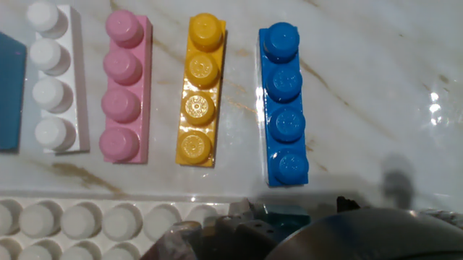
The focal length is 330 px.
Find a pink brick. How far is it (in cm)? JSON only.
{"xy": [124, 86], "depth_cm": 27.6}
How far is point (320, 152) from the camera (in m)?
0.296
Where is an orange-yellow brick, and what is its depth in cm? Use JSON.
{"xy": [197, 91], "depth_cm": 27.4}
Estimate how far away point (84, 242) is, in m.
0.266
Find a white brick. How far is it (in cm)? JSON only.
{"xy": [56, 79], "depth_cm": 26.3}
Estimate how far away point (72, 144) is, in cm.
27.5
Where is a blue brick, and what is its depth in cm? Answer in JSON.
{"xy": [284, 105], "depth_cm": 25.7}
